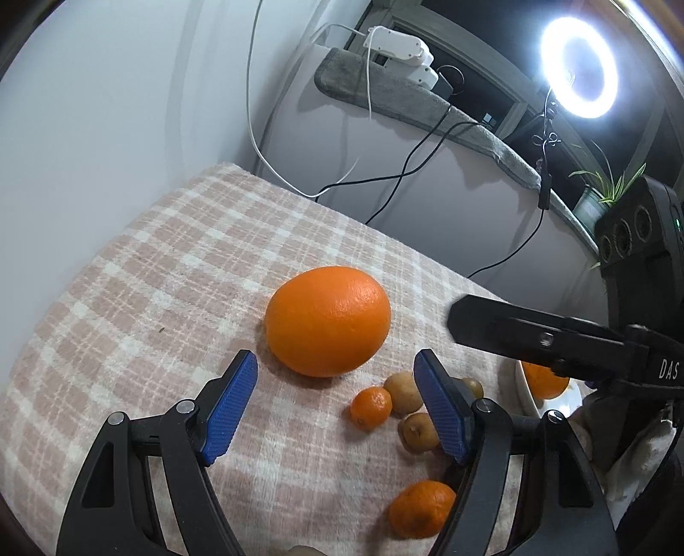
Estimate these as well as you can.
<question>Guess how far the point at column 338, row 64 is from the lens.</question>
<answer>Roughly 29.4 centimeters</answer>
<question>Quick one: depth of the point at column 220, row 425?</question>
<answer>Roughly 7.0 centimeters</answer>
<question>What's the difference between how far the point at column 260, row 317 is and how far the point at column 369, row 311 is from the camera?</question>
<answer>Roughly 3.7 centimeters</answer>
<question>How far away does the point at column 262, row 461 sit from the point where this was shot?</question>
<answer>Roughly 10.9 centimeters</answer>
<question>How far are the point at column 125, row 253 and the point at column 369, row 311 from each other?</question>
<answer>Roughly 17.8 centimeters</answer>
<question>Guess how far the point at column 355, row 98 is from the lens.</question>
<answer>Roughly 33.0 centimeters</answer>
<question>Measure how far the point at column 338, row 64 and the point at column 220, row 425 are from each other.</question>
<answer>Roughly 43.9 centimeters</answer>
